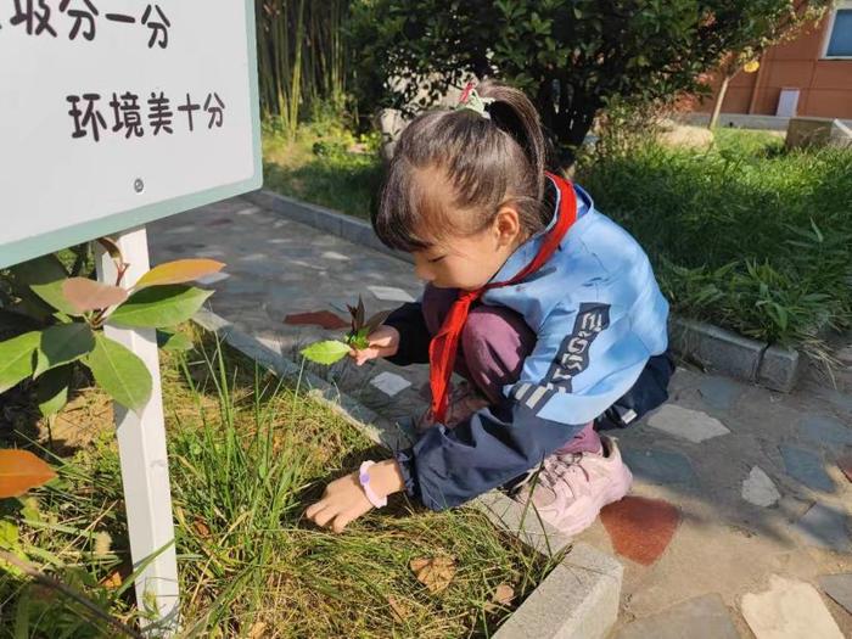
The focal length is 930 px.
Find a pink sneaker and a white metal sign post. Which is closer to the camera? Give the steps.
Pink sneaker: pixel (577, 487), depth ≈ 127.5 cm
White metal sign post: pixel (144, 453), depth ≈ 92.4 cm
Compare the depths: 92.4 < 127.5
Closer to the camera: white metal sign post
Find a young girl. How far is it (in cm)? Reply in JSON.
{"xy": [508, 323], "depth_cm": 122.9}
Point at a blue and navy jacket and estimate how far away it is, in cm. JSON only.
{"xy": [561, 366], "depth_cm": 112.8}
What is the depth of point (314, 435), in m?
1.333
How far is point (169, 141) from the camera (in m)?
0.864
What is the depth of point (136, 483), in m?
0.941
